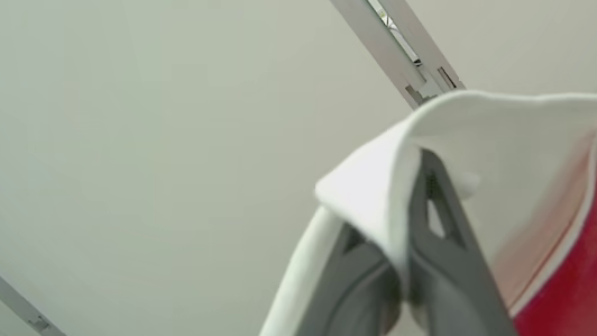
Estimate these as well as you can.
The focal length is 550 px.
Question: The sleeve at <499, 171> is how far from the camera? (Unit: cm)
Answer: Approximately 11.9 cm.

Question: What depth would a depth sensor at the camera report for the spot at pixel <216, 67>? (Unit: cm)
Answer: Around 82.3 cm.

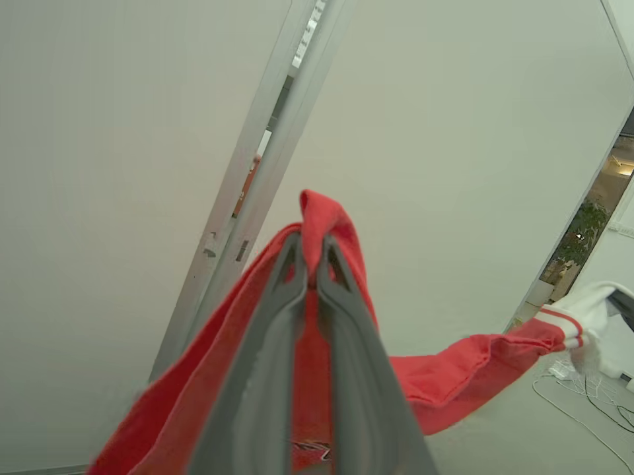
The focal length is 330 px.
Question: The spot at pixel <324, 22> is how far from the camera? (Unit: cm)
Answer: Approximately 41.7 cm.

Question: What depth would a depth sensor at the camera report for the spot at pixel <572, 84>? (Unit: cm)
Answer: Around 75.6 cm.

